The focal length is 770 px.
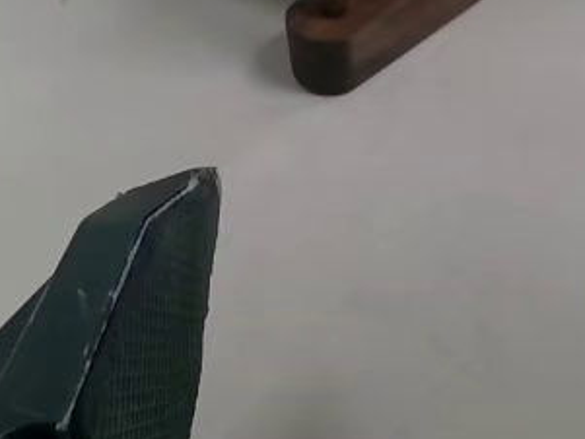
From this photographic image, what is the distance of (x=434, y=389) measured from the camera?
0.15 meters

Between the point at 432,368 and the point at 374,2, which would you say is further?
the point at 374,2

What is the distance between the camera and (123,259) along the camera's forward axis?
2.92 inches

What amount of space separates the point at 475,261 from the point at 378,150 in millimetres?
43

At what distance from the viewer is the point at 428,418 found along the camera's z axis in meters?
0.14

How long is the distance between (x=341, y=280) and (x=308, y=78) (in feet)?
0.22

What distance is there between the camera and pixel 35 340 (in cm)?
6.8

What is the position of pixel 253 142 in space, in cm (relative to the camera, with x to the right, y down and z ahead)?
(-1.0, -2.0, 20.2)

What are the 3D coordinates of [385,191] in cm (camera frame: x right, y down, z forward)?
(2.3, -0.7, 18.6)

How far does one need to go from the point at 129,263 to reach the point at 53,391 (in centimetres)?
1.5

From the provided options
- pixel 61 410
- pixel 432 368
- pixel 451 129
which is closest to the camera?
pixel 61 410

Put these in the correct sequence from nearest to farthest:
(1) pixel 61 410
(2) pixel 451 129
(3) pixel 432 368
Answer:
(1) pixel 61 410
(3) pixel 432 368
(2) pixel 451 129

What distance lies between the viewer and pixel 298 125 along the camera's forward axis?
0.673 feet

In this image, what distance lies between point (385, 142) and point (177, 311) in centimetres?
12.1

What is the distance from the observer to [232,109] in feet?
0.69

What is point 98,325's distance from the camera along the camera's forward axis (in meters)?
0.07

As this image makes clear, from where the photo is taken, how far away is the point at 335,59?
0.666ft

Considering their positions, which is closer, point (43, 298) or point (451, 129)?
point (43, 298)

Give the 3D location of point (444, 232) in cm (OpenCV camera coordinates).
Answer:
(3.5, 0.3, 17.5)

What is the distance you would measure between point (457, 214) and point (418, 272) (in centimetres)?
2.0

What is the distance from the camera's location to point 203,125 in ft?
0.68

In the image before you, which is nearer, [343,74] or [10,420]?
[10,420]

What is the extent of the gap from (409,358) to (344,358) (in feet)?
0.04
